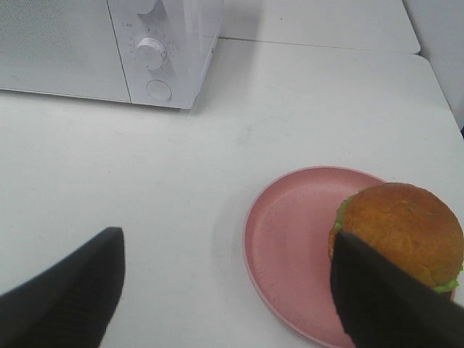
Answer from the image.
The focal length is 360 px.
**Determine whether the burger located at (404,230) is within 0.1 metres of the end-effector fingertips. Yes or no?**
no

**how far forward along the tool axis is the round pink plate located at (289,246) relative to the finger tips
Answer in metres. Just the number.**
0.224

**In which direction and by how much should the end effector translate sideways to align with the round pink plate located at (289,246)? Answer in metres.**
right: 0.065

